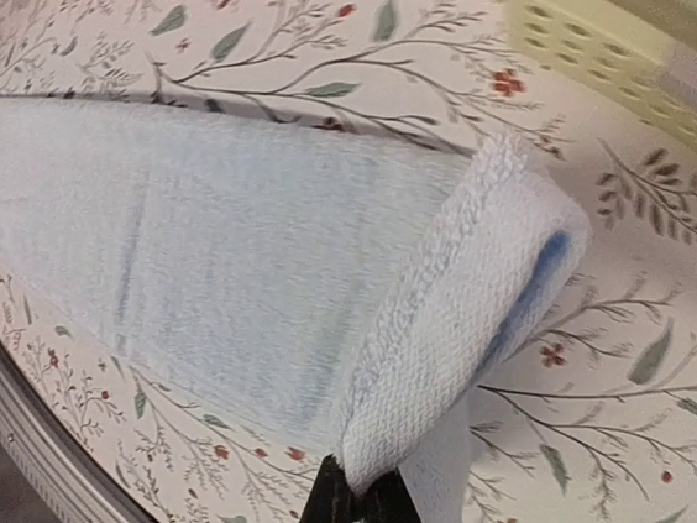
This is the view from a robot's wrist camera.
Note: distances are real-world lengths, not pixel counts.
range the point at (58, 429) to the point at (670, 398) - 48.8 cm
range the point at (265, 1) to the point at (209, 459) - 28.9 cm
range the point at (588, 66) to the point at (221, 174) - 18.2 cm
